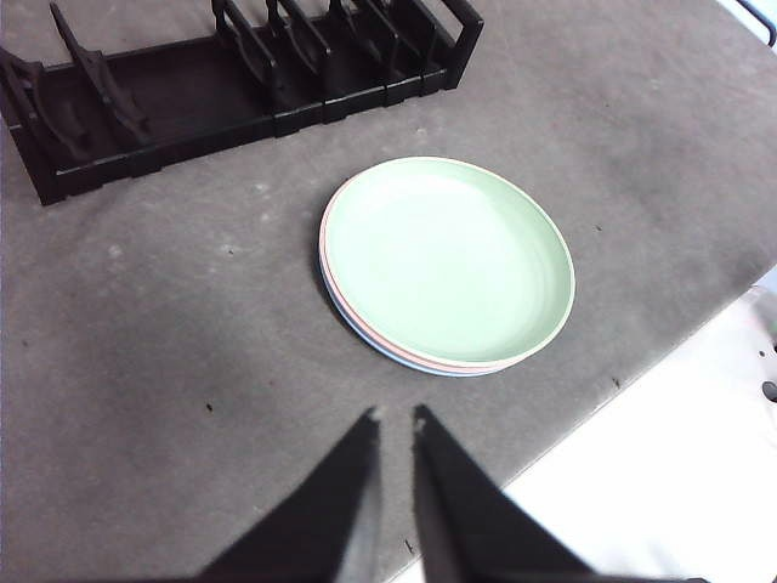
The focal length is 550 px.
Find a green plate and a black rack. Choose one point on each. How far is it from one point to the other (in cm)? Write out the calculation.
Green plate: pixel (449, 261), depth ≈ 46.6 cm
Black rack: pixel (98, 120), depth ≈ 44.1 cm
Offset in the image plane ≈ 30.3 cm
Depth offset = 46.6 - 44.1 = 2.5 cm
Total distance = sqrt(offset in the image plane^2 + depth offset^2) = sqrt(30.3^2 + 2.5^2) = 30.4 cm
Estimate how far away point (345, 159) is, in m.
0.502
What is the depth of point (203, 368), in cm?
37.8
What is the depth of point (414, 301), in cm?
43.8
